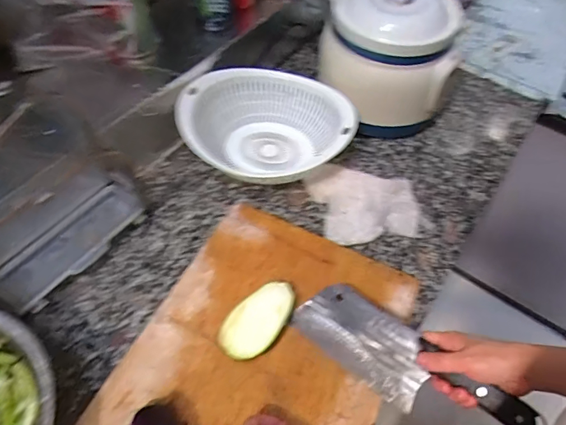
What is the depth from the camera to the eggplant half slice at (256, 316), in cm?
53.9
